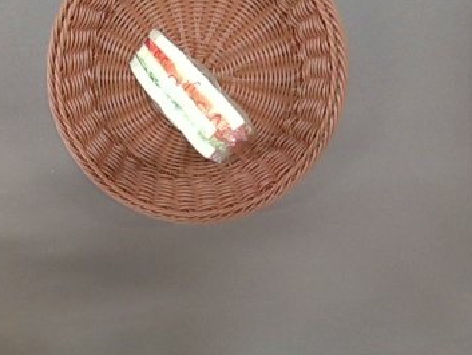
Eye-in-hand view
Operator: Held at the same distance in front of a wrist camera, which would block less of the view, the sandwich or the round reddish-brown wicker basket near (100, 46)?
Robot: The sandwich.
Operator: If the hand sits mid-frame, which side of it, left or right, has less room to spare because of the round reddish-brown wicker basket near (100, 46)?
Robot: Left.
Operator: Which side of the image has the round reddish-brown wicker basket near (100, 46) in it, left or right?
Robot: Left.
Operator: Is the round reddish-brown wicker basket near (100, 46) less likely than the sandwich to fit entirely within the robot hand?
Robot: Yes.
